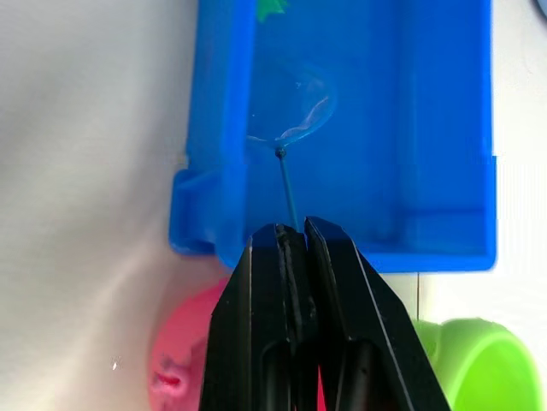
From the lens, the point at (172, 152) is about 20.8 cm away.
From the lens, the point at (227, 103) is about 12.9 cm away.
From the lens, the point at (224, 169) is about 12.4 cm away.
